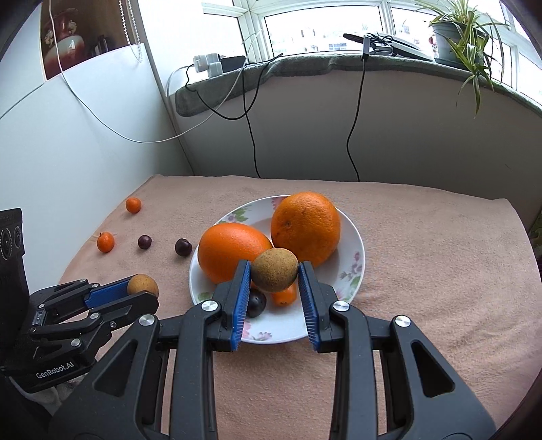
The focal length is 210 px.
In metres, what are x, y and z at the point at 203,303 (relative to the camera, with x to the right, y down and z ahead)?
(-0.029, 0.038, 0.079)

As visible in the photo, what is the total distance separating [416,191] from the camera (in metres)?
0.26

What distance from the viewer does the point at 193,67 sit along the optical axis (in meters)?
0.50

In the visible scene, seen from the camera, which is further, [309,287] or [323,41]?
[323,41]

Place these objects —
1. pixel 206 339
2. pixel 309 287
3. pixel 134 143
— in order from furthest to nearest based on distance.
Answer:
pixel 134 143 → pixel 309 287 → pixel 206 339

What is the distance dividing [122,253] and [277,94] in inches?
16.82

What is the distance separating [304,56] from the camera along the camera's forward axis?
12.47 inches

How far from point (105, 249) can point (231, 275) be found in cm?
31.3

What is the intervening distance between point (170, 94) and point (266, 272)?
1.964 feet

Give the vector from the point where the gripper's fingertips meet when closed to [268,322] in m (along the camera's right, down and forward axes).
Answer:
(-0.004, 0.056, 0.033)

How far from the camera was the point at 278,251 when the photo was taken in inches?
4.68

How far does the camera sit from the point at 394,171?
15.24 inches

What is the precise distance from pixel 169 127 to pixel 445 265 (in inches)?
27.33

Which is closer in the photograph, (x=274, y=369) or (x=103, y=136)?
(x=274, y=369)

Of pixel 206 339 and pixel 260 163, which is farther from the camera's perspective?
pixel 260 163

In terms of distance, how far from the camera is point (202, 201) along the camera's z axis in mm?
350

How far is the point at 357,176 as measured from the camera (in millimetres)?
433

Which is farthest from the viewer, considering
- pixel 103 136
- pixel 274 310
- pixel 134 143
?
pixel 134 143

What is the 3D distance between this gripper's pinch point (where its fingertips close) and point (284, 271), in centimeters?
2.0

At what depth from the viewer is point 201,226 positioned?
30.3 cm

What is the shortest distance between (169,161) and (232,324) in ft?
1.98

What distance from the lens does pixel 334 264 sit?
0.636 feet

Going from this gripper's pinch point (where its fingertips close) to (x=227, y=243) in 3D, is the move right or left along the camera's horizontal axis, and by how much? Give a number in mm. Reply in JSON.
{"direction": "left", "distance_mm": 40}

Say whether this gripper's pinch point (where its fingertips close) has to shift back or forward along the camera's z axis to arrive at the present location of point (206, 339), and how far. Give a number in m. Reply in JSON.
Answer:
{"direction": "back", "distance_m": 0.068}

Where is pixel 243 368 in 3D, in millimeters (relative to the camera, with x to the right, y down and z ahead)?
(-25, 134, 144)

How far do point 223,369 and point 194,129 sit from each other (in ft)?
1.83

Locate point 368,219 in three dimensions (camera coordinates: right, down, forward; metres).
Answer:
(0.123, 0.007, 0.246)
